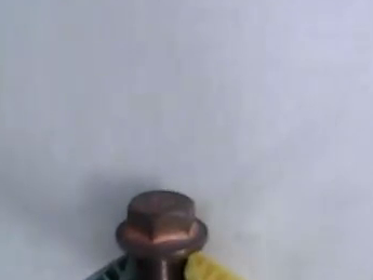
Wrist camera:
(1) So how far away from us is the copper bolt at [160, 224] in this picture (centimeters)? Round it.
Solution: 11 centimeters
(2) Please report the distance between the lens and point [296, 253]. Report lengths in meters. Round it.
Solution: 0.13 meters
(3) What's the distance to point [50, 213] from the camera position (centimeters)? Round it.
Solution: 12 centimeters
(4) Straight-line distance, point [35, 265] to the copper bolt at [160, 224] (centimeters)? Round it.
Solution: 4 centimeters
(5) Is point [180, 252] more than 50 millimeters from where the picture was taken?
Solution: Yes
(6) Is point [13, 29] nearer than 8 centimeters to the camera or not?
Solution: No
